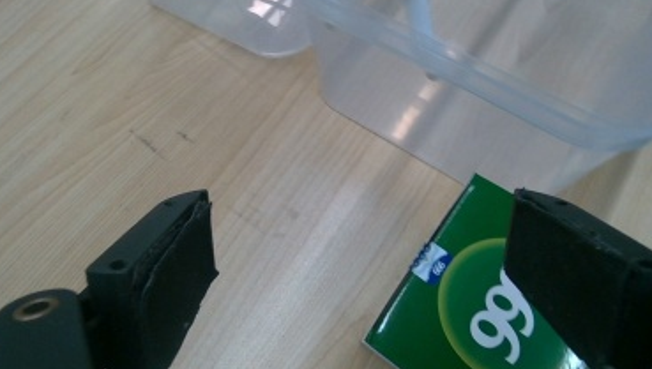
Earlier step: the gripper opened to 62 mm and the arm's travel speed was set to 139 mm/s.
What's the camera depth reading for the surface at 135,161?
10.6 inches
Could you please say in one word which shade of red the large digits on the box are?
White
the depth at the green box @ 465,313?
5.7 inches
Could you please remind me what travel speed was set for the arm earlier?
139 mm/s
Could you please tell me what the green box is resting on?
The green box is resting on a light wood-grain surface.
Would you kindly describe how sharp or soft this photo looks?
The photo looks slightly soft and grainy, without crisp fine detail.
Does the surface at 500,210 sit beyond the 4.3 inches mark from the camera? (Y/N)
Y
